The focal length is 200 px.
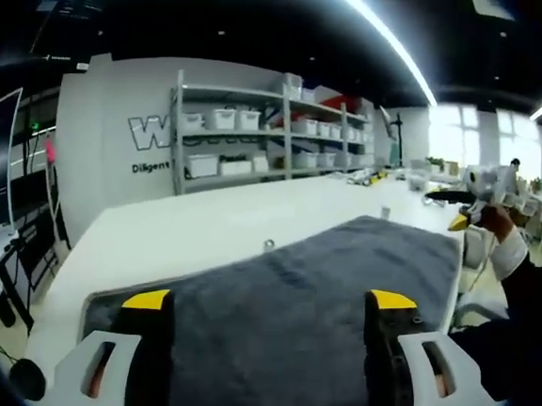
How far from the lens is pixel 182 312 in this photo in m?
0.203

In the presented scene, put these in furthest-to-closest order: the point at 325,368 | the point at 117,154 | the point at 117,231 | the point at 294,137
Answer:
the point at 294,137 → the point at 117,154 → the point at 117,231 → the point at 325,368

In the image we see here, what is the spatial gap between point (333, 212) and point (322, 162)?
313.7 cm

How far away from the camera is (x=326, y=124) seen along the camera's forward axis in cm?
333.8

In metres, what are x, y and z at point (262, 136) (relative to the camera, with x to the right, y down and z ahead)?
(-0.147, -1.118, 3.242)

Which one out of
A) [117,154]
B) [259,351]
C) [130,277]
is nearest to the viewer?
[259,351]

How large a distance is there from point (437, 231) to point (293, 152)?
3524mm

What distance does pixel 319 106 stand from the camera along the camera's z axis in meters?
3.125

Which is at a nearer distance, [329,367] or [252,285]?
[329,367]

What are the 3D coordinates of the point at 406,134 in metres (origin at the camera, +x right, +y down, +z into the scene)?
(4.096, -2.071, 4.784)

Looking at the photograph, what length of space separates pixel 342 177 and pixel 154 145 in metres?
2.337

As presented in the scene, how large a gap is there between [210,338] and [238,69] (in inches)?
141.80

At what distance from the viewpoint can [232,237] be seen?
0.466m

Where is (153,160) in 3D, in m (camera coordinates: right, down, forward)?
(-1.565, -0.580, 2.305)

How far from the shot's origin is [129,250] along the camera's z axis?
378mm

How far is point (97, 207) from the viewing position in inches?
71.09

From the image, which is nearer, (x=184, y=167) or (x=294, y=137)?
(x=184, y=167)

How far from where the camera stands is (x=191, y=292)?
0.253m

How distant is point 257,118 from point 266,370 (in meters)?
2.627

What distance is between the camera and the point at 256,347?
16.8 cm

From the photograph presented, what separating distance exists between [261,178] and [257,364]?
10.439 feet

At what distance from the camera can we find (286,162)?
2863 mm

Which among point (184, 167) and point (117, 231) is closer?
point (117, 231)
